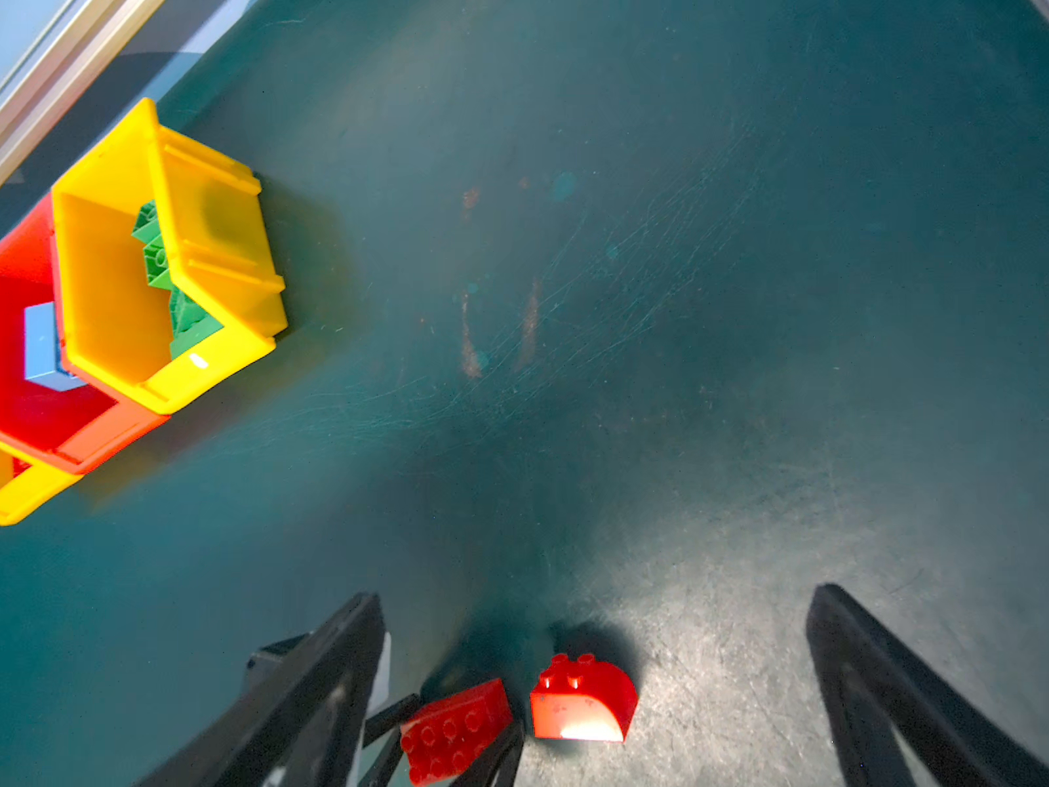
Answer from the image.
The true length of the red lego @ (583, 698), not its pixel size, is 56 mm.
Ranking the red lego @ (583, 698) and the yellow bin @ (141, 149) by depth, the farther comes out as the yellow bin.
